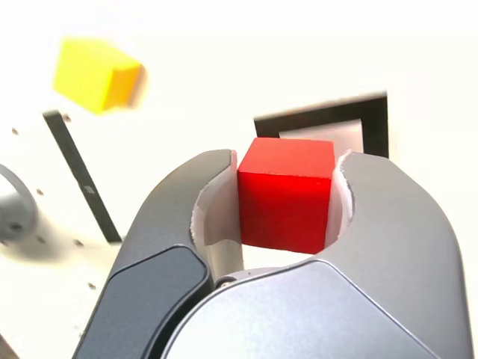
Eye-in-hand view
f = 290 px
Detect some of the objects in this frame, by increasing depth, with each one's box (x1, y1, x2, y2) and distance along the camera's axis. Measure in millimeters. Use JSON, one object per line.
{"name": "yellow cube", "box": [54, 39, 142, 114], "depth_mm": 197}
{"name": "black square frame", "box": [254, 93, 389, 158], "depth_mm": 212}
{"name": "black flat strip", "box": [43, 111, 122, 242], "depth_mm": 267}

